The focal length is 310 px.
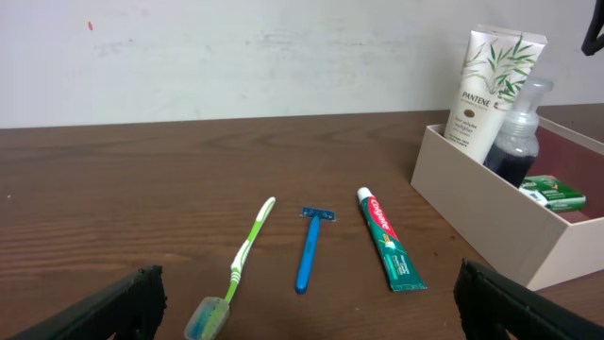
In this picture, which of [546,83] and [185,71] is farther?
[185,71]

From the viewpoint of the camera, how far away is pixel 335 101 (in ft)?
2.06

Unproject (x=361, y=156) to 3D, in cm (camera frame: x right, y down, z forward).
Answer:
(9.3, -2.3, 50.3)

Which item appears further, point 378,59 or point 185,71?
point 378,59

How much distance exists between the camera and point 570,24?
64.0 cm

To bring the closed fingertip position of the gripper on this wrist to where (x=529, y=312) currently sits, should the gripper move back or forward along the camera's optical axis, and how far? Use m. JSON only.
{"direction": "back", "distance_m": 0.032}

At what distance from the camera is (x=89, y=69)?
0.51 meters

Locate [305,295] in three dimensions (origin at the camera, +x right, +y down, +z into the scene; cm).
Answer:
(0.0, 11.5, 28.2)

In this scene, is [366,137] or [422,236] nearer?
[422,236]

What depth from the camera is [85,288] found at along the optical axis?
279mm

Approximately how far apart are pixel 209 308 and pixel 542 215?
0.29 meters

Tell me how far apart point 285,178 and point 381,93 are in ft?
1.06

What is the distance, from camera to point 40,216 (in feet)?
1.17

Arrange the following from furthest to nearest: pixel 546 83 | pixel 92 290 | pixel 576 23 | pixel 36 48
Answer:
pixel 576 23
pixel 36 48
pixel 546 83
pixel 92 290

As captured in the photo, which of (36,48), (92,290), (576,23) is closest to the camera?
(92,290)

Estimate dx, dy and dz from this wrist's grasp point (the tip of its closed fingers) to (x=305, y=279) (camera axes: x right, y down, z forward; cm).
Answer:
(0.1, 6.7, 18.9)

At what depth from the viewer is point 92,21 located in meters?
0.47

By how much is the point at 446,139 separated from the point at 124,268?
376 millimetres

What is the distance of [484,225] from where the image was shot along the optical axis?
0.32 meters

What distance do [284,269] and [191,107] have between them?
39.8 centimetres

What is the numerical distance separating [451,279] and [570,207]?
21.9 cm

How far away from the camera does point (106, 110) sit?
550mm

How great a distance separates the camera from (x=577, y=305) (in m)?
0.28

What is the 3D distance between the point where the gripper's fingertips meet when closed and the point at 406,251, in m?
0.25

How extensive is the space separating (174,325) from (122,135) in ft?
1.31

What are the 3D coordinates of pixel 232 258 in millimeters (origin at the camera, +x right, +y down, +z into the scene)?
(-74, 90, 314)

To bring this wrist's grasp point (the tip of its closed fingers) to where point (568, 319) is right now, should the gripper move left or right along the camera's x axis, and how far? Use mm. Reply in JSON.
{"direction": "right", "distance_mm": 53}
